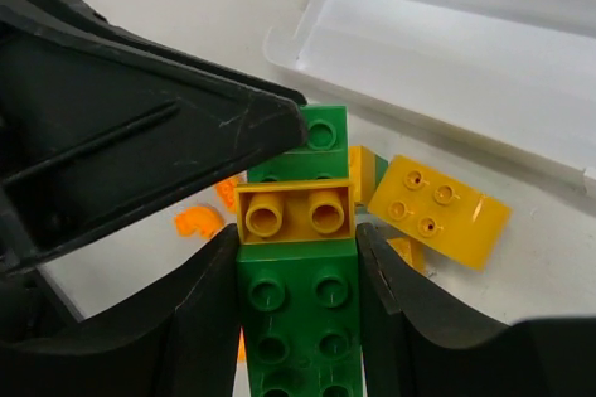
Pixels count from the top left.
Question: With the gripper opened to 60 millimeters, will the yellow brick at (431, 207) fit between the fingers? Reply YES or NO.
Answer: YES

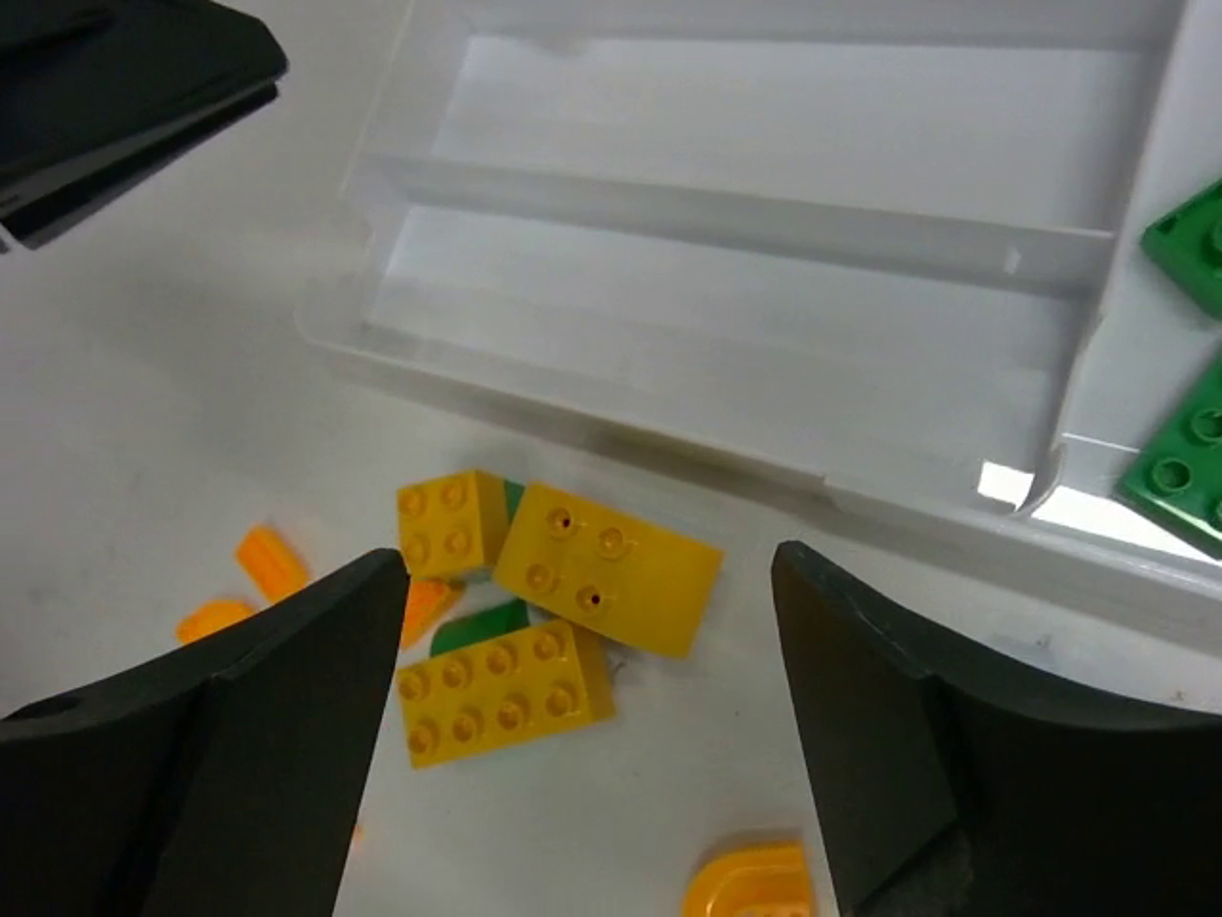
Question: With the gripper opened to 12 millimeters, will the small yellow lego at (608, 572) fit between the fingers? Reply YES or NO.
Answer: NO

